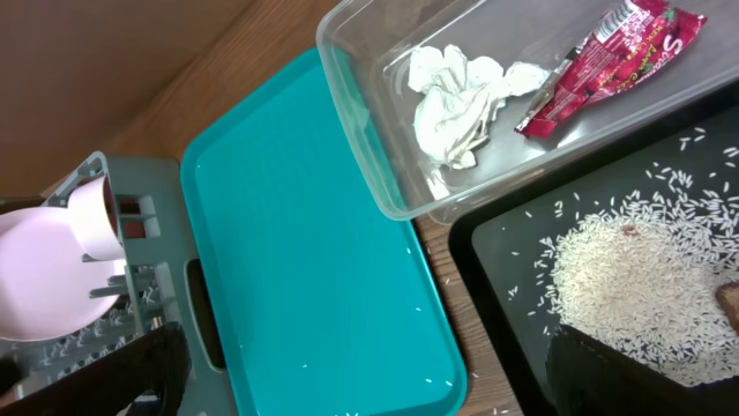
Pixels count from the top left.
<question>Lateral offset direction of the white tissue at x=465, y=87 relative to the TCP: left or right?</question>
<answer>Right.</answer>
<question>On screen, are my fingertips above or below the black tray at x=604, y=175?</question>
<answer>Below.</answer>
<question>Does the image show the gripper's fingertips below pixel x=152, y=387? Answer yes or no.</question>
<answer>No.</answer>
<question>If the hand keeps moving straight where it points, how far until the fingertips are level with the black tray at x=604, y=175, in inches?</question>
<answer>8.2 inches.</answer>
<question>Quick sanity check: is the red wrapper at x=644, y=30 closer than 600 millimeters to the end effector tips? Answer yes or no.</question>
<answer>Yes.</answer>
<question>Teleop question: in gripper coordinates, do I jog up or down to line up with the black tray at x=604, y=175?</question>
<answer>Down.</answer>
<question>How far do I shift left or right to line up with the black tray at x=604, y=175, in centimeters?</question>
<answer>Right by 18.7 centimeters.</answer>
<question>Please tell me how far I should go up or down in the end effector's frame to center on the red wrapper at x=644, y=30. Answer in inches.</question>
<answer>Up by 3.0 inches.</answer>
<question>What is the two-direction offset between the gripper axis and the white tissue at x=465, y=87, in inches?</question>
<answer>Right by 3.4 inches and up by 1.2 inches.</answer>
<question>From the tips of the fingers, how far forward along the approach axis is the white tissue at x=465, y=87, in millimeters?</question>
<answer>276 millimeters.</answer>
